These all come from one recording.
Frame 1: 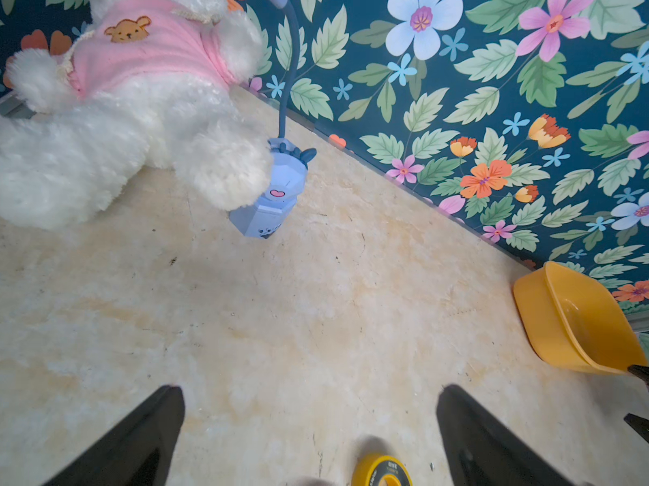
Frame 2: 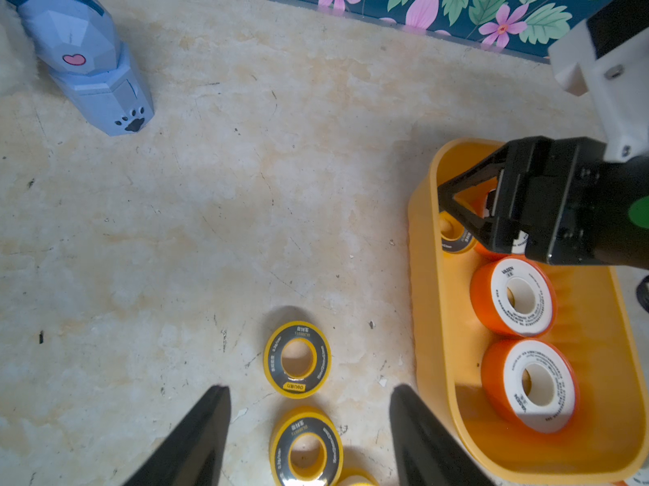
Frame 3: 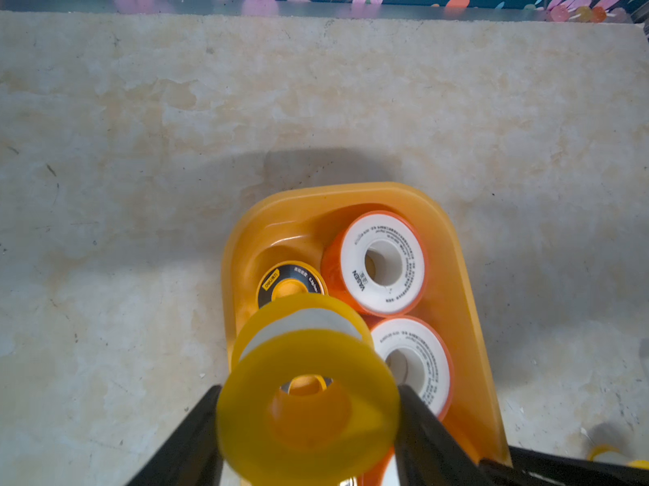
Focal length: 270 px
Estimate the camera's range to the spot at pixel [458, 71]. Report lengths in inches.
13
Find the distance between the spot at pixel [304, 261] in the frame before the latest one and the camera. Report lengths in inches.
10
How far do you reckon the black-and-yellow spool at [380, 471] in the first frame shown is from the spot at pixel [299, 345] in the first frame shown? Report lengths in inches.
5
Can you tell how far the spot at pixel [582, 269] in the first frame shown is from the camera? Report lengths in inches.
25
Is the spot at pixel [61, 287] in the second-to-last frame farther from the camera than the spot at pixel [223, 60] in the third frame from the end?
No
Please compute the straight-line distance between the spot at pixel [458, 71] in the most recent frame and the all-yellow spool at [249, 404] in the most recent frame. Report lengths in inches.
15
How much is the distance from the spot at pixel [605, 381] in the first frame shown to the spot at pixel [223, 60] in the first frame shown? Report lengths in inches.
31
